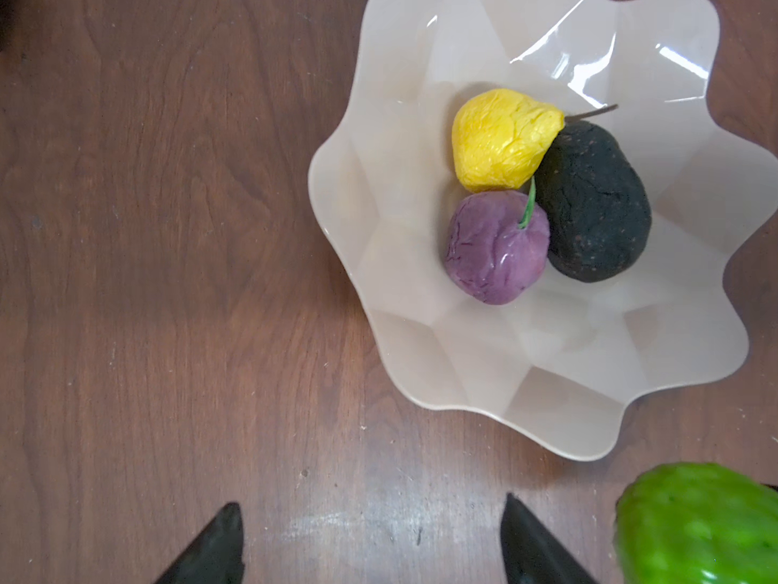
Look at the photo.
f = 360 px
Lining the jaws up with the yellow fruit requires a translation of 0.072 m right and 0.076 m up.
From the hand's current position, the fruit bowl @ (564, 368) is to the right.
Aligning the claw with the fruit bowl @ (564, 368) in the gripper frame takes 0.114 m right and 0.038 m down.
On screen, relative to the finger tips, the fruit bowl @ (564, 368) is higher.
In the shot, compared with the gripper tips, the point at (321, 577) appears lower.
